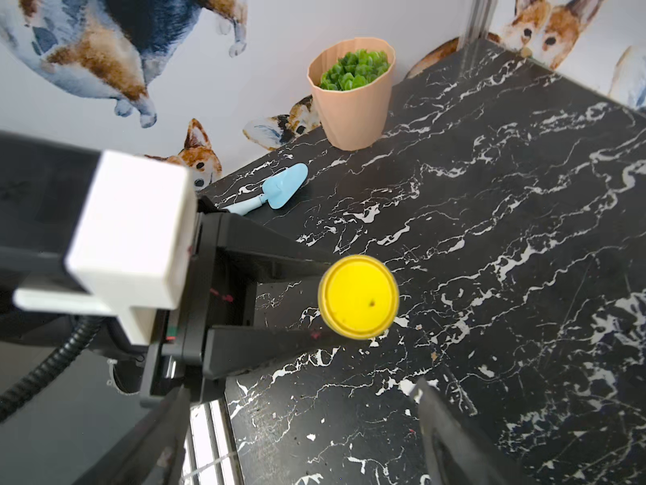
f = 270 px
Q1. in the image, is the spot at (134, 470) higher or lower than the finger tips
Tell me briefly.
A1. In the image, the spot at (134, 470) appears lower than the finger tips.

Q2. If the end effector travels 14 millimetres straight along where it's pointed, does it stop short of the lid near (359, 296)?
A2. Yes.

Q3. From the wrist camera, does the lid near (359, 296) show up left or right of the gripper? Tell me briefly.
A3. To line up with the lid near (359, 296), the gripper must shift right.

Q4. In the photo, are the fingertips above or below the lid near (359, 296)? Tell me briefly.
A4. In the photo, the fingertips are below the lid near (359, 296).

